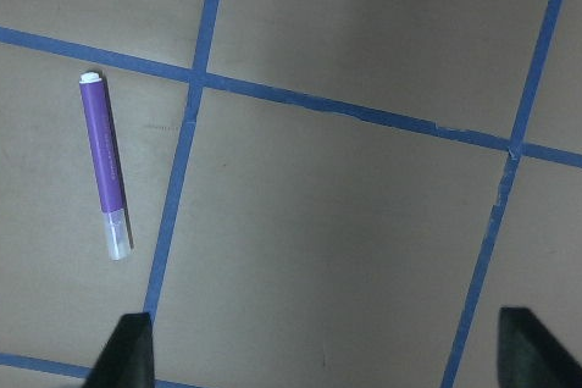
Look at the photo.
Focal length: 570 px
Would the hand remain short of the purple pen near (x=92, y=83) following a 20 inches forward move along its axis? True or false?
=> False.
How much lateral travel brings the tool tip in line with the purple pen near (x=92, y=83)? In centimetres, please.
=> left: 14.0
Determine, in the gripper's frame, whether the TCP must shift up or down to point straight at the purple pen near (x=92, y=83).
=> up
